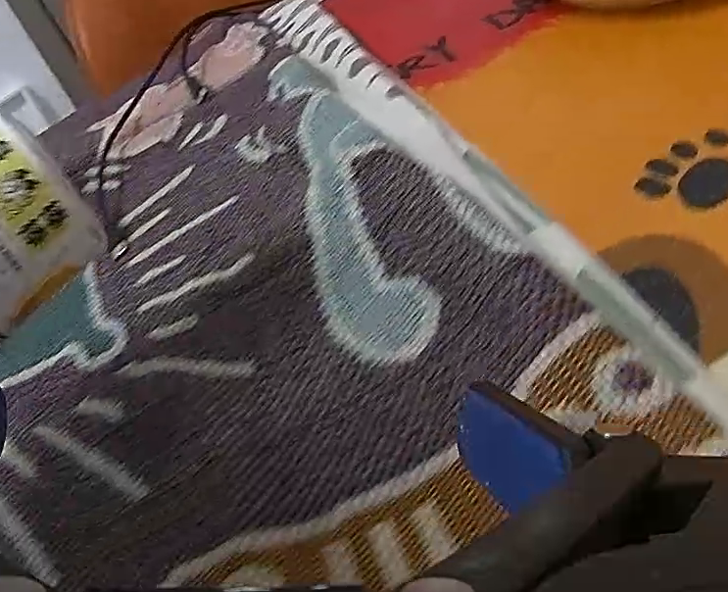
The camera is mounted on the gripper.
Of the point at <473, 500> and the woven mat at pixel <305, 307>, the more distant from the viewpoint is the woven mat at pixel <305, 307>.
The distance between the camera and the point at <276, 404> comes out to 23.1 cm.
Measured in 3D, the distance from the point at <726, 224> to the woven mat at pixel <305, 307> is 15.0 cm.
The 3D distance between the point at <276, 404> and the point at <564, 540> comes to 16.6 cm.
Along the camera's viewing axis, the point at <120, 505> is 22.2 cm out.
In the real scene, the point at <473, 500> and the point at <80, 549> are separated by 12.5 cm, point to point.
Checking the point at <80, 549> against the point at <564, 540>, the one with less depth is the point at <564, 540>.
The point at <726, 224> is at a depth of 22.2 cm.
